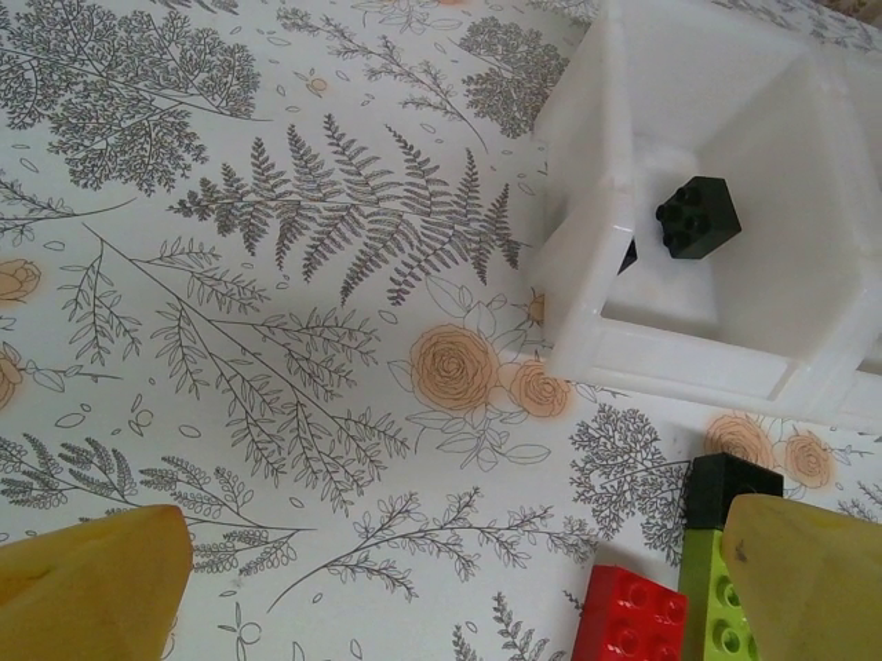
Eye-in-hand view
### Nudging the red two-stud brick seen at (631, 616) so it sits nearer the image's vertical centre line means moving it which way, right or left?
left

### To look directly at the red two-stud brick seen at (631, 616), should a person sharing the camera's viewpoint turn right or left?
right

